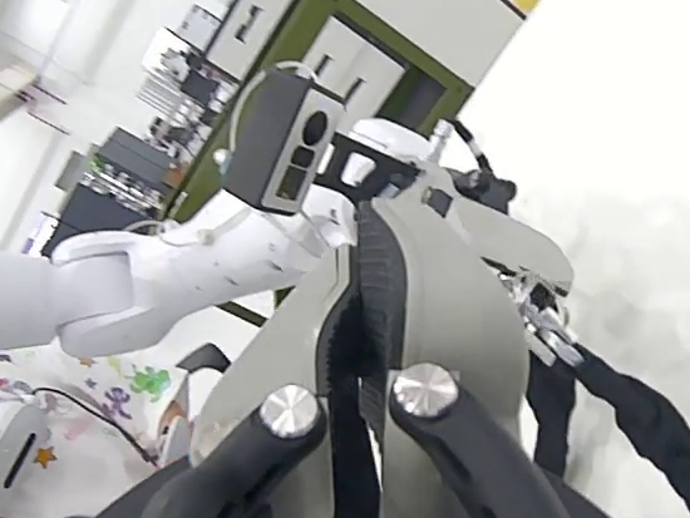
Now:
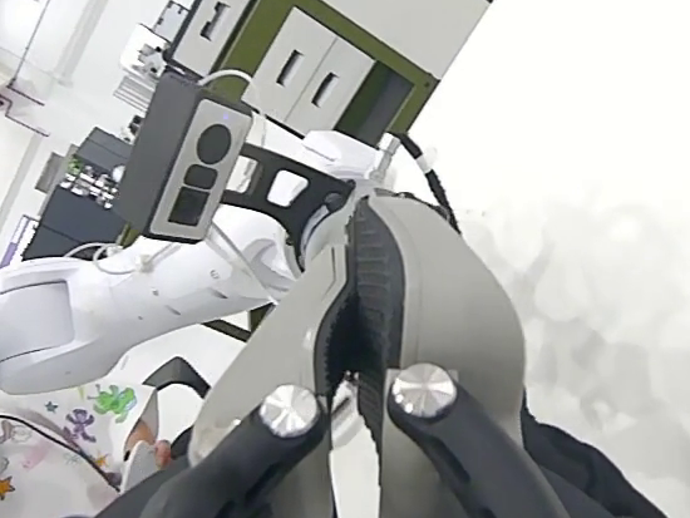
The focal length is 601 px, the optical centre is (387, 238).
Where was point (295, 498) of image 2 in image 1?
on the gripper
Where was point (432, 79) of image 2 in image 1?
[465, 85]
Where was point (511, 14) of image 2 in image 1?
[548, 26]
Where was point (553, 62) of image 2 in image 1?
[593, 64]
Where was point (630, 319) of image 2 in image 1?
[667, 290]
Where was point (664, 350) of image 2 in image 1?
out of view
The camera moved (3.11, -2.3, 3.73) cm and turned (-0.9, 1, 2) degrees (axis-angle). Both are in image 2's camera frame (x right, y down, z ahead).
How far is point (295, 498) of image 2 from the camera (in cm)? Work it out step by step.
Match in image 1: it moves with the camera, so can't triangulate
Depth ≈ 8.6 cm
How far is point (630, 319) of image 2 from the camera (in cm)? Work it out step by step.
Match in image 1: (667, 290)
Lens distortion: small
Without the rotation = (667, 290) rotated by (0.9, -1, -2) degrees = (655, 271)
Parallax in y = 271 - 319 = -48 px
Pixels from centre = 271 - 238 = 33 px
Depth = (focal length * move down - pixels from centre * move ahead) / parallax = (601 * (-2.3) - 33 * 3.73) / (-48) = (-1382.3 - 123.09) / (-48) = -1505.39 / (-48) = 31.4 cm
